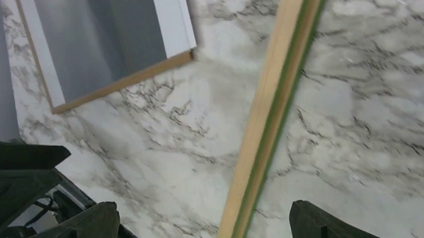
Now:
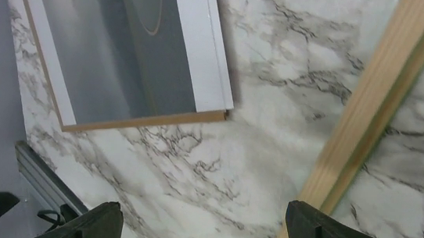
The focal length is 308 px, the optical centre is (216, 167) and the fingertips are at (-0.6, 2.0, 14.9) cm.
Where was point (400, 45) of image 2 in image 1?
out of view
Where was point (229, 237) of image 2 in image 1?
[204, 174]
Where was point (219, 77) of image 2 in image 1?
[182, 22]
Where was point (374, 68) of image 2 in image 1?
out of view
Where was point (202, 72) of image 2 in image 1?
[168, 21]
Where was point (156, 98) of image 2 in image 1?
[133, 56]
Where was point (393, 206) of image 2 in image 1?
[329, 100]
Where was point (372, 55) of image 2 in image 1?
out of view
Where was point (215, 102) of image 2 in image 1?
[181, 45]
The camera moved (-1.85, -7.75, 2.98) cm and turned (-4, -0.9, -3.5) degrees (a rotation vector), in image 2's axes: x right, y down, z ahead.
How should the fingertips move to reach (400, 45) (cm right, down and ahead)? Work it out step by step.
In image 1: out of view, so can't triangulate
Depth ≈ 13.4 cm
Right of the camera = (x - centre x) × depth / focal length = (400 - 216) × 13.4 / 308 = 8.0 cm
Down from the camera = (y - centre y) × depth / focal length = (45 - 167) × 13.4 / 308 = -5.3 cm
Offset = (right, down, depth) - fingertips = (8.0, -5.3, 13.4) - (-0.6, 2.0, 14.9) = (8.6, -7.3, -1.5) cm
Between the fingers? no
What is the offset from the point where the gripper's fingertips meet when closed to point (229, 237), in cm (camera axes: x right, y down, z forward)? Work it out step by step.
In image 1: (204, 174)
Lens distortion: small
Corrected for the turn = (204, 174) rotated by (4, 0.9, 3.5) degrees = (209, 152)
Shift in y = 152 - 237 = -85 px
Pixels from centre = 152 - 167 = -15 px
Depth = (focal length × move down - pixels from centre × move ahead) / shift = (308 × (-7.75) - (-15) × 2.98) / (-85) = (-2387 - (-44.7)) / (-85) = -2342.3 / (-85) = 27.6 cm
Right of the camera = (x - centre x) × depth / focal length = (229 - 216) × 27.6 / 308 = 1.2 cm
Down from the camera = (y - centre y) × depth / focal length = (237 - 167) × 27.6 / 308 = 6.3 cm
Offset = (right, down, depth) - fingertips = (1.2, 6.3, 27.6) - (-0.6, 2.0, 14.9) = (1.8, 4.3, 12.7) cm
Between the fingers? no
